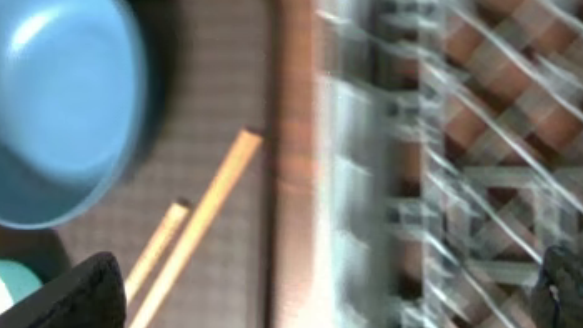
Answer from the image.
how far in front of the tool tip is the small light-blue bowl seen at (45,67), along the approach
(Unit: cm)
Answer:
35.2cm
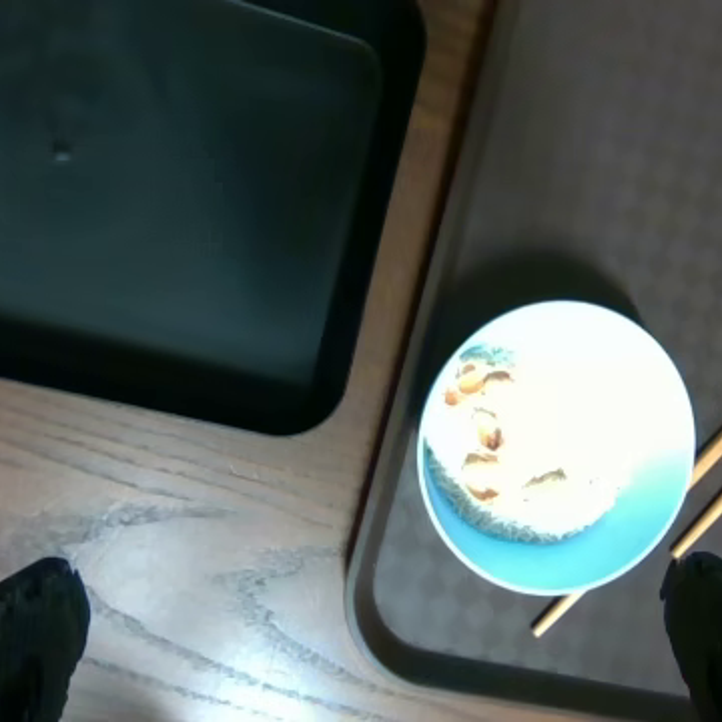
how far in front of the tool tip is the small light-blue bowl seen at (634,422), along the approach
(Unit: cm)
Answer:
18.0cm
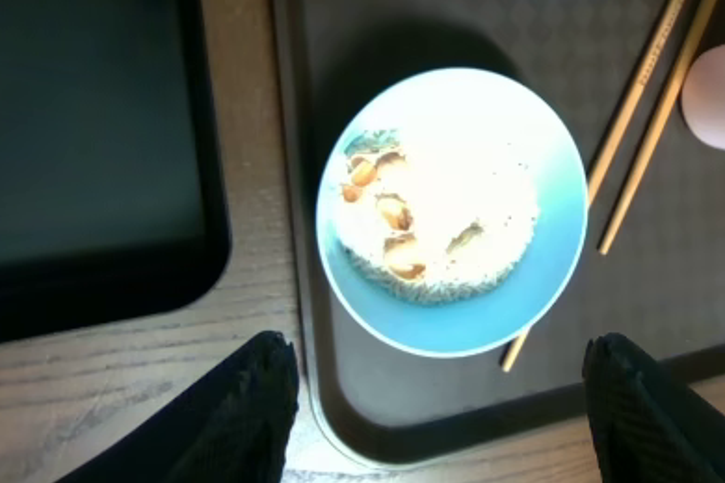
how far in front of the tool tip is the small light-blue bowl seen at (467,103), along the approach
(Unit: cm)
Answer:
17.8cm
